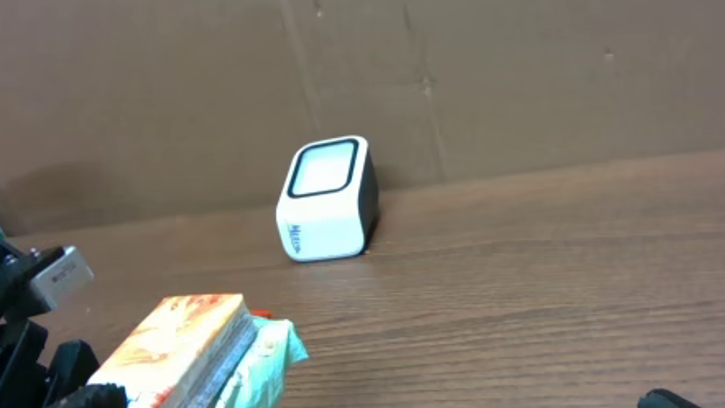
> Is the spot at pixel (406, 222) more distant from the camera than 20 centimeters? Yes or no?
yes
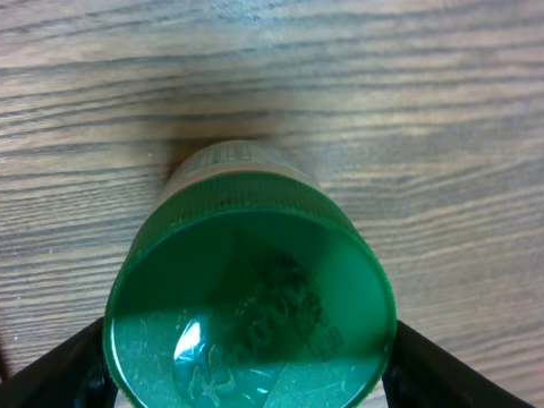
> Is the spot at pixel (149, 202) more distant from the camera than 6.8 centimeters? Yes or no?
yes
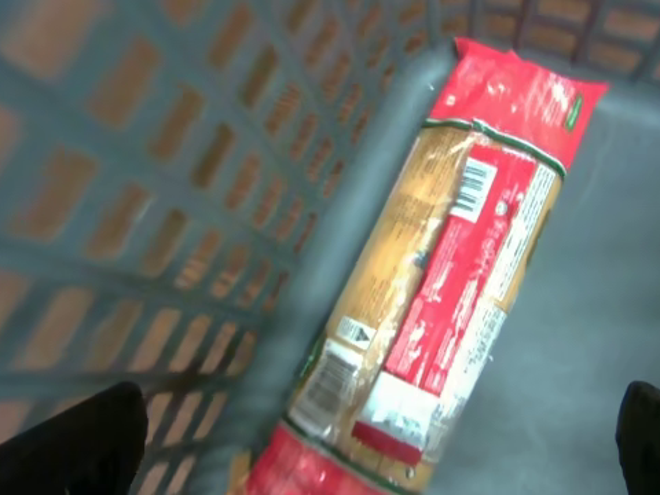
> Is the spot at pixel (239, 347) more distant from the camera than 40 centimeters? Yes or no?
no
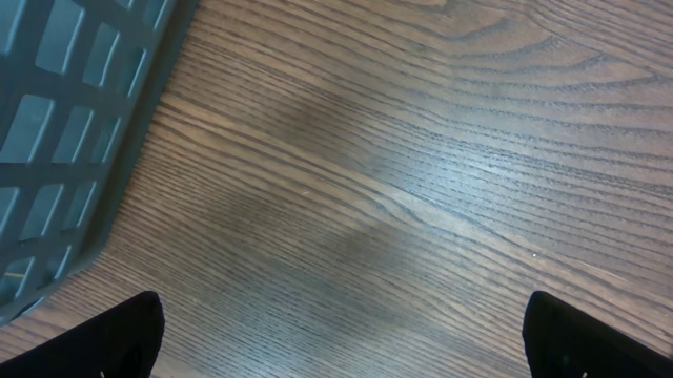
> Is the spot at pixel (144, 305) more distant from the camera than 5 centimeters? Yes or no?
yes
